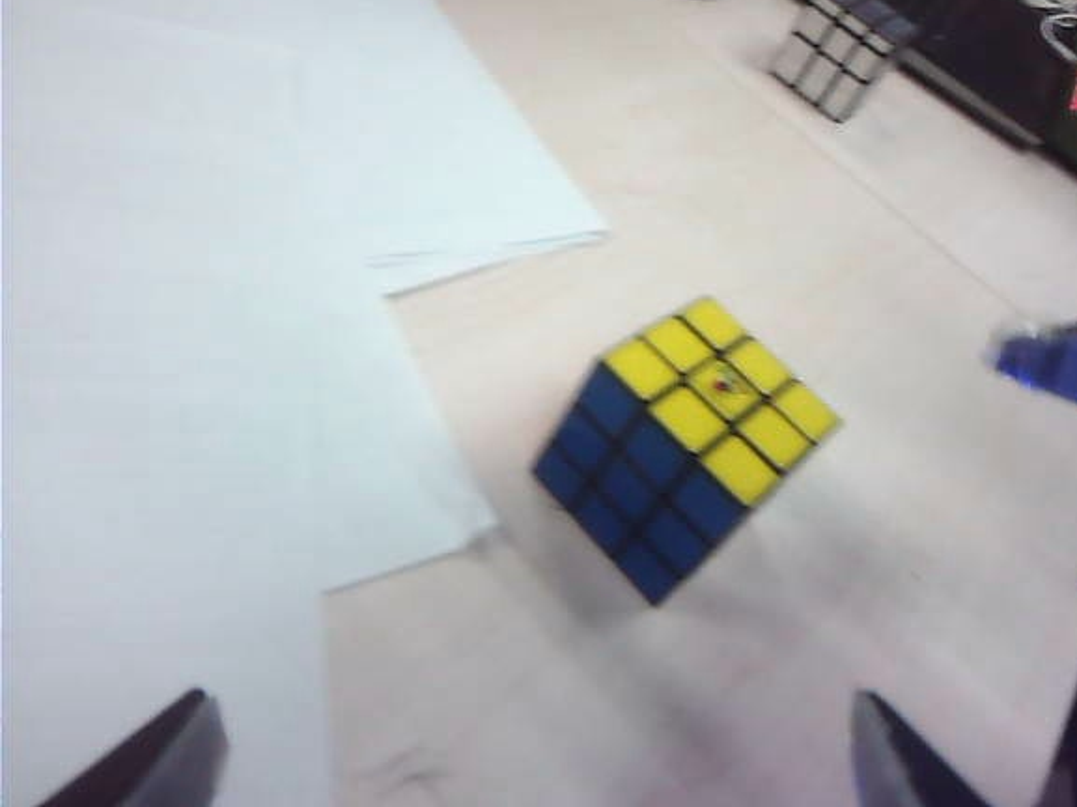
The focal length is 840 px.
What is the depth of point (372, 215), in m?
0.311
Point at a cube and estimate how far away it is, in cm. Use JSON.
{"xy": [691, 423], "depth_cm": 22.6}
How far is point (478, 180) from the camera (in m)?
0.351
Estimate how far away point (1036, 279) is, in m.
0.506
